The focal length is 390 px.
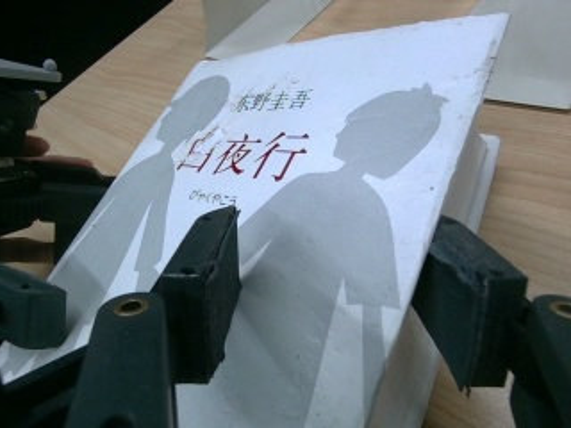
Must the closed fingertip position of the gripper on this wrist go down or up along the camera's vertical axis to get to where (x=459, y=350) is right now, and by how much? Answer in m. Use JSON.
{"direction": "down", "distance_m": 0.020}

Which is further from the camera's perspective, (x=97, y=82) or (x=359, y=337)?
(x=97, y=82)

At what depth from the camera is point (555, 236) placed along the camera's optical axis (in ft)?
0.466

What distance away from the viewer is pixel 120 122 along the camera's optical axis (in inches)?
14.44

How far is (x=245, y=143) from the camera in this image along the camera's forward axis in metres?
0.152

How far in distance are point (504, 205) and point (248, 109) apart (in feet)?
0.375

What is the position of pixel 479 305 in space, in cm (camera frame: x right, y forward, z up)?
(3.4, 6.8, -1.6)

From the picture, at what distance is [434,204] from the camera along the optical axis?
3.47 inches

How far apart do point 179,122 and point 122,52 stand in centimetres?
38.5

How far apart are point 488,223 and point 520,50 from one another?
0.365ft

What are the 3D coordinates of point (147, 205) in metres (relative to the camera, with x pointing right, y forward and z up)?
(-0.057, 0.161, 0.003)

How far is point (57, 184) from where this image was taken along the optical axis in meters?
0.209

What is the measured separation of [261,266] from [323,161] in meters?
0.038

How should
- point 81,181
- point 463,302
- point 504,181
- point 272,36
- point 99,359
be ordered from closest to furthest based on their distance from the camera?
point 99,359 < point 463,302 < point 504,181 < point 81,181 < point 272,36

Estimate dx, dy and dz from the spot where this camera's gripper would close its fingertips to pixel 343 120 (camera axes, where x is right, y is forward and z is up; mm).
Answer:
(8, 14, 37)

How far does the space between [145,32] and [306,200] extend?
504 mm

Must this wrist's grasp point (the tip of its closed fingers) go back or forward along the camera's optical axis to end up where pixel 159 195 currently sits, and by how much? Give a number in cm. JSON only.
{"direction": "forward", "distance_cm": 4.9}

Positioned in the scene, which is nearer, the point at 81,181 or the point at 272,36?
the point at 81,181

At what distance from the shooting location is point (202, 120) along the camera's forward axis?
180 millimetres

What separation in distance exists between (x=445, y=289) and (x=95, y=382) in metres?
0.063

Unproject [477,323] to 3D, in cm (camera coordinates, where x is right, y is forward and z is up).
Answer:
(3.4, 6.8, -2.0)

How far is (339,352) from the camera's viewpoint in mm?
80

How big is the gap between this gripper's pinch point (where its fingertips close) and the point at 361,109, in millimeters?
44

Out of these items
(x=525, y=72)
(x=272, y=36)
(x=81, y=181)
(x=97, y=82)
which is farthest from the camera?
(x=97, y=82)

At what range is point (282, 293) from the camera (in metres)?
0.094

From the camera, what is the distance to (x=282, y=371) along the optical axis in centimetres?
8.3

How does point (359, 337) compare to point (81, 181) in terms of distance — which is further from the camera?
point (81, 181)
